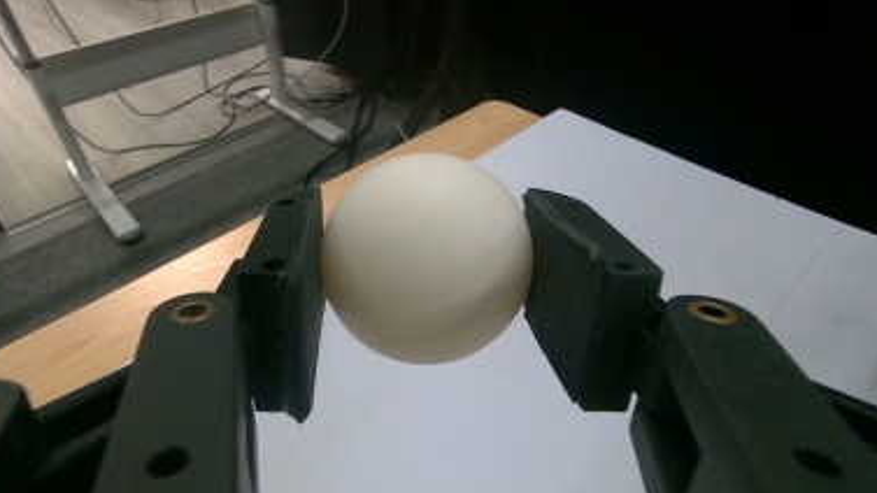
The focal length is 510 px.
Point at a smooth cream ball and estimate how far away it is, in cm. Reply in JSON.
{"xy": [426, 259], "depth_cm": 10.1}
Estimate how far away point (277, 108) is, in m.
2.053
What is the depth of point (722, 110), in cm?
109.5
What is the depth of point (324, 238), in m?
0.111
